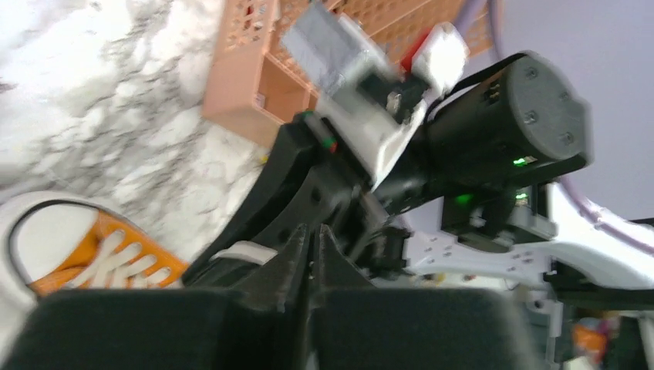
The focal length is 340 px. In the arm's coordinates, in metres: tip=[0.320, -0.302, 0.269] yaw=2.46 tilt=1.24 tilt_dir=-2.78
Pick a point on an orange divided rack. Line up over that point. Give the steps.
Orange divided rack: pixel (396, 18)
Where the gripper would land: (104, 225)
Offset right in the image ≈ 0.309 m
Offset up in the image ≈ 0.291 m
Image right, in the arm's axes = (cos(yaw), sin(yaw)) = (cos(2.46), sin(2.46)) = (-0.777, 0.630)
Image up, in the arm's axes = (-sin(yaw), cos(yaw)) = (-0.630, -0.777)
Move = offset right × image right + offset up × image up = 0.309 × (-0.777, 0.630) + 0.291 × (-0.630, -0.777) = (-0.423, -0.031) m
New position = tip + move = (0.320, -0.302) + (-0.423, -0.031) = (-0.103, -0.333) m
Distance to move = √((-0.423)² + (-0.031)²) = 0.424 m
Already lined up (within 0.02 m)? 0.424 ≥ 0.02, so no
